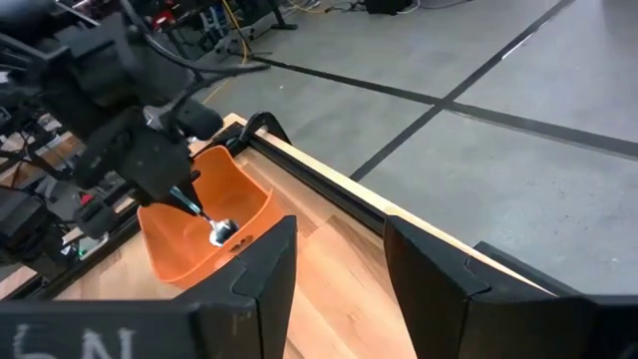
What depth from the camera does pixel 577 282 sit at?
3.159 feet

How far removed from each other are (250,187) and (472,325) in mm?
427

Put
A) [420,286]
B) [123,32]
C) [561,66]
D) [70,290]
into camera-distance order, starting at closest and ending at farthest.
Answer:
1. [420,286]
2. [123,32]
3. [70,290]
4. [561,66]

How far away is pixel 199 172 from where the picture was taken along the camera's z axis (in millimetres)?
467

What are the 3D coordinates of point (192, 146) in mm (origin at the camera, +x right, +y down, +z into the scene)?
(-272, -67, 714)

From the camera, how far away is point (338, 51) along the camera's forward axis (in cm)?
305.0

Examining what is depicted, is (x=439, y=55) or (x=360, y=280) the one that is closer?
(x=360, y=280)

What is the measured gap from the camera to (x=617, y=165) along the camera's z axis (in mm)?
1170

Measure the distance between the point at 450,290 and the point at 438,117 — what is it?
186.1 centimetres

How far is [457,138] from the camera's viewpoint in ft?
5.26

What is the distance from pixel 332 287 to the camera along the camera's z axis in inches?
12.59

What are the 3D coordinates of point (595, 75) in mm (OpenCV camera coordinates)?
(1327, -480, 1524)

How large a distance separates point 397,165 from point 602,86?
977 mm

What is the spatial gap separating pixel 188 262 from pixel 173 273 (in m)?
0.08

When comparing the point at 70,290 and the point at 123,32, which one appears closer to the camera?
the point at 123,32

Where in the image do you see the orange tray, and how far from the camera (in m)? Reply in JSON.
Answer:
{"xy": [240, 200], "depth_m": 0.482}

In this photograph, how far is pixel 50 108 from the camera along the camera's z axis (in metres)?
0.28

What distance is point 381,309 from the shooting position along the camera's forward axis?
0.28 meters
